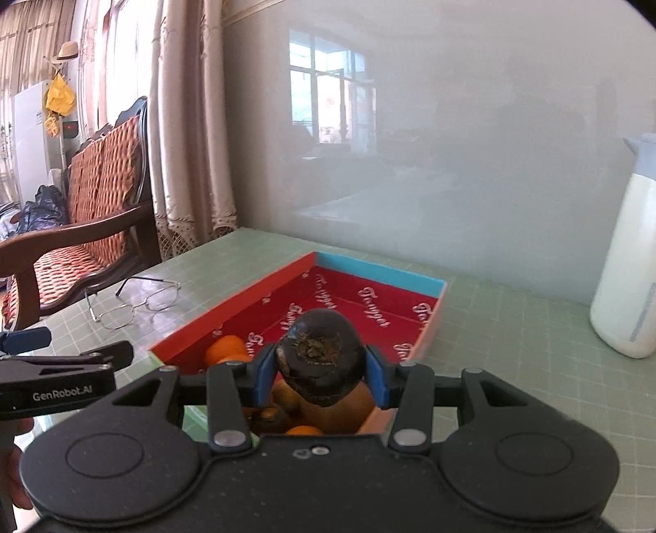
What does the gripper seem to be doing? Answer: It seems to be picking up or putting down a dark round item at a box of fruit.
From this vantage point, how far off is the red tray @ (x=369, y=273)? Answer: 36.3 cm
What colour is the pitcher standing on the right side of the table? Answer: White with a grey-blue top
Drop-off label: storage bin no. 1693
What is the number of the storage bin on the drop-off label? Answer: The storage bin number is 1693.
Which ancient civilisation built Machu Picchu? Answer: The Inca
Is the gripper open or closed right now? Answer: It is partly closed, with its jaws around a dark round object.
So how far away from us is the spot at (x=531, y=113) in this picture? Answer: 32.0 cm
